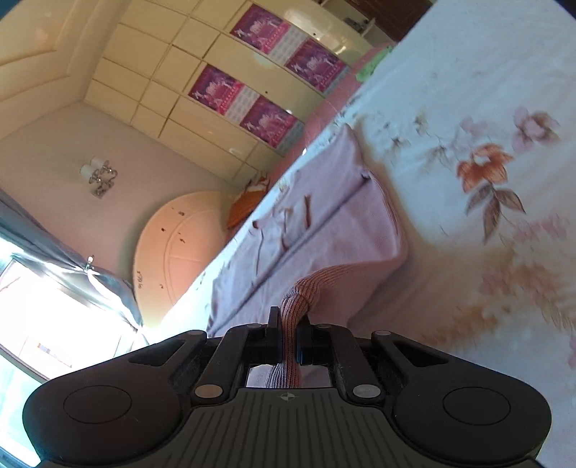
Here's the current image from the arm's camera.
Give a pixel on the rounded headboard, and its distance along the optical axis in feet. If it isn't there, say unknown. [180, 245], 5.8 feet
